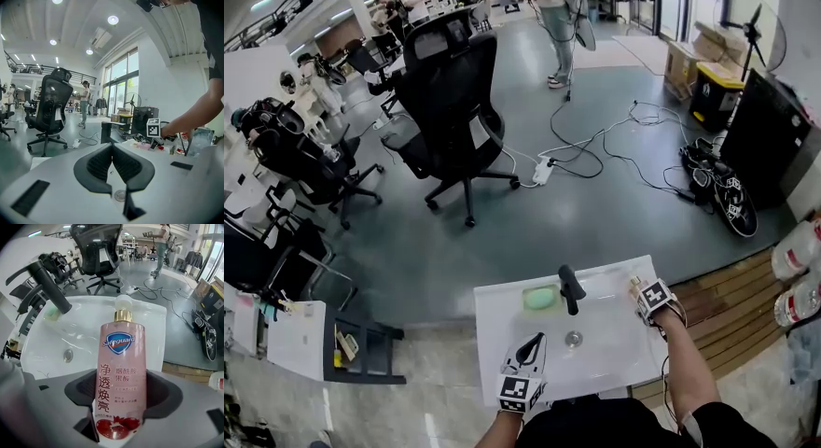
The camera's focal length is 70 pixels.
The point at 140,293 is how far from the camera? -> approx. 93.3 centimeters
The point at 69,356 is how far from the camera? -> approx. 27.7 centimeters
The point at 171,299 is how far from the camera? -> approx. 79.9 centimeters
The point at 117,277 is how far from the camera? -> approx. 131.1 centimeters
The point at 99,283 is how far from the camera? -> approx. 98.3 centimeters
